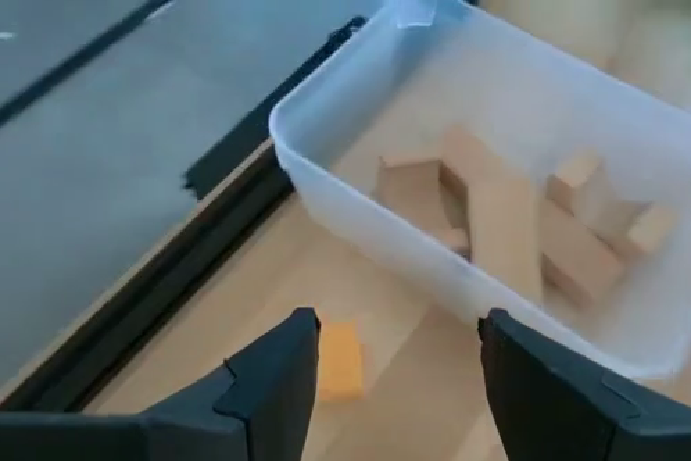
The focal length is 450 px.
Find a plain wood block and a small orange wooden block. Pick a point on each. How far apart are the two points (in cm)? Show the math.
Plain wood block: pixel (582, 264), depth ≈ 22.8 cm
Small orange wooden block: pixel (342, 381), depth ≈ 19.6 cm
Offset in the image plane ≈ 13.1 cm
Depth offset = 22.8 - 19.6 = 3.2 cm
Straight-line distance = √(offset in the image plane² + depth offset²) = √(13.1² + 3.2²) = 13.5 cm
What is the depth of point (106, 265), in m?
1.094
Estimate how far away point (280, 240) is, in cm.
24.2
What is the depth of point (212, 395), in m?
0.065
